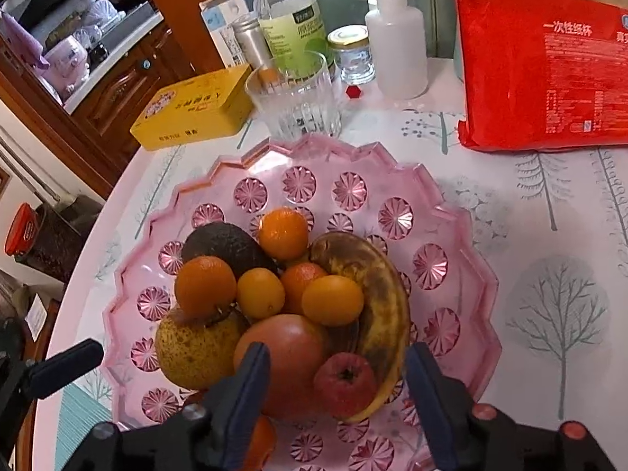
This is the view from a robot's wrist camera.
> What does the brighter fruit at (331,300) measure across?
Roughly 3.7cm
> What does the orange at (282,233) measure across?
Roughly 3.6cm
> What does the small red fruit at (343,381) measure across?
Roughly 3.1cm
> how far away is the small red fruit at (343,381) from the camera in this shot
Roughly 15.2cm
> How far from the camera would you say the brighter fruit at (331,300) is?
Roughly 18.5cm
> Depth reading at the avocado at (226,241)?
Roughly 21.9cm
